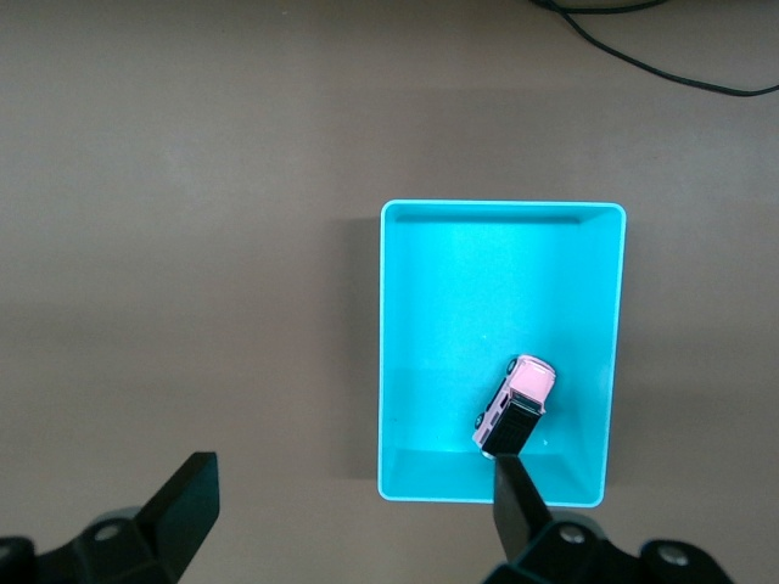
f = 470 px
* **left or right from the gripper to the turquoise bin located at (491,280):** right
* **wrist cam up-down from the tool axis to the turquoise bin located at (491,280):** up by 2.8 centimeters
* **the turquoise bin located at (491,280) offset from the gripper tips along pointing direction:** 41.2 centimeters
